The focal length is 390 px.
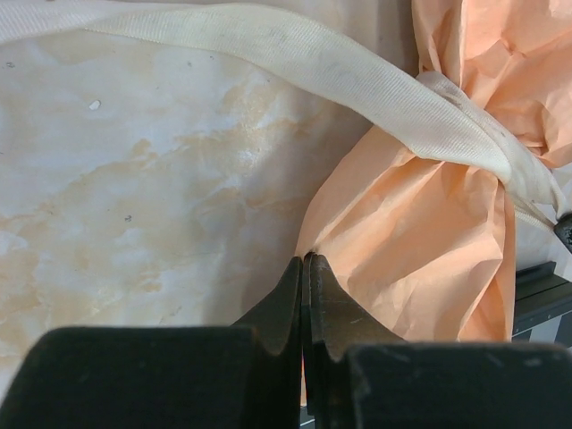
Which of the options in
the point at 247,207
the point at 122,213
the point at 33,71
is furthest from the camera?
the point at 247,207

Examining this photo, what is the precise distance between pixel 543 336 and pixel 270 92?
0.242 metres

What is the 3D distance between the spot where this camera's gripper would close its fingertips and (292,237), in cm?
3.1

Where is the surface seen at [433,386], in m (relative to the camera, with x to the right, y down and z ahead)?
(0.012, 0.014, 0.030)

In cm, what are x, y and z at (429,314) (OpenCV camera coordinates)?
(5.9, 4.1, 15.5)

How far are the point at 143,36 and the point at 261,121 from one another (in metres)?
0.050

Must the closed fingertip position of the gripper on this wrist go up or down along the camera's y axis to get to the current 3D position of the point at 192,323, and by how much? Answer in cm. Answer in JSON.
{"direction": "down", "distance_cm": 2.7}

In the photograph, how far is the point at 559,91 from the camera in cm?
14.1

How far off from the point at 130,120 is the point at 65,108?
19mm

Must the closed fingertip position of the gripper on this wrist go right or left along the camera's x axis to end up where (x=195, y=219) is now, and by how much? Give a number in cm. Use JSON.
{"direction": "left", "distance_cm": 4.5}

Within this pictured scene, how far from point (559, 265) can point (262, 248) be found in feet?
0.909

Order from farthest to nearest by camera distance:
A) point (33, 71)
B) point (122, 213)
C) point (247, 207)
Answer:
point (247, 207) > point (122, 213) > point (33, 71)

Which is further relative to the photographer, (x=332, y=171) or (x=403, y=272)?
(x=332, y=171)

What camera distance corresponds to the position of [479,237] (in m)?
0.143

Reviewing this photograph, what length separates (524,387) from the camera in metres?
0.030

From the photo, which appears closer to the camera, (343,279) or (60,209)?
(60,209)

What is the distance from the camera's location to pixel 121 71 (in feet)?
0.421

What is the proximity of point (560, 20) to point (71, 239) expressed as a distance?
193 mm

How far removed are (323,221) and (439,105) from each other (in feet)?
0.194

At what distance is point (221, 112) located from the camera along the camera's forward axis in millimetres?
147

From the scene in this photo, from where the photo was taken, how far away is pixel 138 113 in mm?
134

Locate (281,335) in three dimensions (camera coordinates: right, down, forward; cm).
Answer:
(-0.1, 2.4, 7.6)

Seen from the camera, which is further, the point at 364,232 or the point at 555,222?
the point at 555,222

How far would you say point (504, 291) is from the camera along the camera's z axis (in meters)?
0.156

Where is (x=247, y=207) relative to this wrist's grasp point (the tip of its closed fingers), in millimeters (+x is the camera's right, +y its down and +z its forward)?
(-25, -22, 14)

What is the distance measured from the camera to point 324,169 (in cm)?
17.5

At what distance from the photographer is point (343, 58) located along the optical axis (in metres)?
0.133
